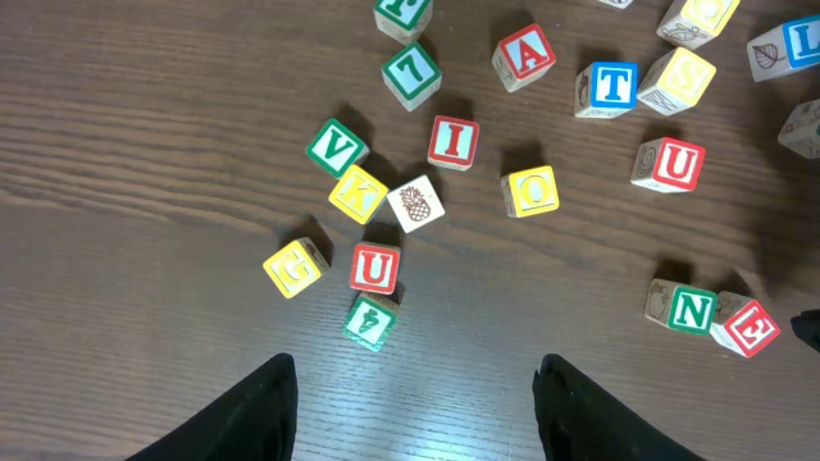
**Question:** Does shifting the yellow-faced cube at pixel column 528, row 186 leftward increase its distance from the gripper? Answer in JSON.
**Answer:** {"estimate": false}

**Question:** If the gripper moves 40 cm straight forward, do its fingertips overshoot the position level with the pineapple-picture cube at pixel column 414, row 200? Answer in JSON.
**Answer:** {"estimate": true}

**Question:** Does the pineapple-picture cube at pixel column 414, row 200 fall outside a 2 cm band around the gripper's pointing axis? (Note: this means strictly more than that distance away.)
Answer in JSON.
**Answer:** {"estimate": true}

